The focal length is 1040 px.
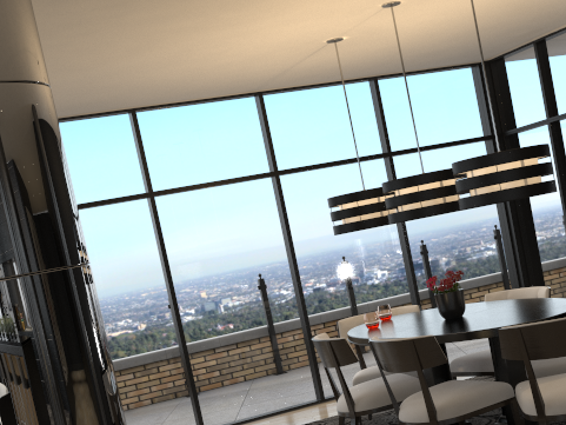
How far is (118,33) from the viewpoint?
6.00m

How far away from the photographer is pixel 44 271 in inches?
132

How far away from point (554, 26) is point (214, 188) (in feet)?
10.2

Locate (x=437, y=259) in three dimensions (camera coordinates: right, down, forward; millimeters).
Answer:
(1426, 432, 9557)

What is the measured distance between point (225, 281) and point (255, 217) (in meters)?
0.62

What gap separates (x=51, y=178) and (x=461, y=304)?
3.52 meters

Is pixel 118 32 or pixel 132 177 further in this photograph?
pixel 132 177

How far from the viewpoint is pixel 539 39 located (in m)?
9.03

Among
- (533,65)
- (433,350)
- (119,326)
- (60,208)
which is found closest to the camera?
(60,208)

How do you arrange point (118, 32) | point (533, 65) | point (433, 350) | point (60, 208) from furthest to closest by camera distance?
point (533, 65), point (118, 32), point (433, 350), point (60, 208)

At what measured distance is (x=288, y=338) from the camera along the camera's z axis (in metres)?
9.01

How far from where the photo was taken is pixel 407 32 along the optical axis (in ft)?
24.9

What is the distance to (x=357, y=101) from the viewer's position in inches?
372

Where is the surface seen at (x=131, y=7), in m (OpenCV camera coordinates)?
(-0.75, -1.02, 5.48)

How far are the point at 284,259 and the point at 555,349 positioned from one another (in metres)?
4.29

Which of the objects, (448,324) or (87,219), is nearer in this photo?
(448,324)

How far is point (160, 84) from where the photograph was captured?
784 centimetres

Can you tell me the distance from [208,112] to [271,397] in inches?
97.3

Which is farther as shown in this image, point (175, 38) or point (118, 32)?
point (175, 38)

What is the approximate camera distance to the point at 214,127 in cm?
899

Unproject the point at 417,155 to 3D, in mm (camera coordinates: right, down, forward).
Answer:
(1234, -516, 9587)

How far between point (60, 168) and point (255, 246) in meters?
5.55

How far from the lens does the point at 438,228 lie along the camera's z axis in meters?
9.59
